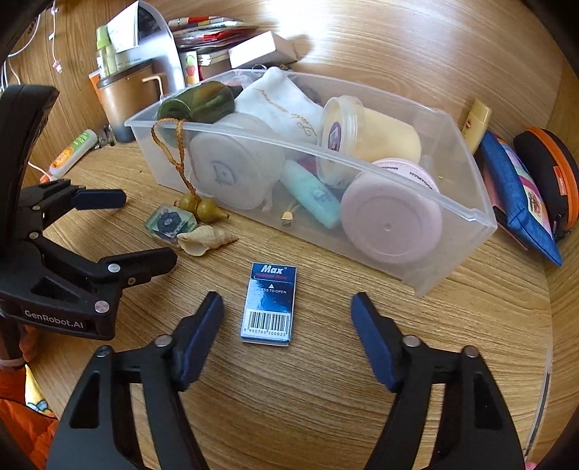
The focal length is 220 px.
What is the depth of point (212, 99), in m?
0.134
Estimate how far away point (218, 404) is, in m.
0.092
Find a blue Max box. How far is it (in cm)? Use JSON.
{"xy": [268, 313], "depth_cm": 11.7}
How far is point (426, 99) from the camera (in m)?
0.232
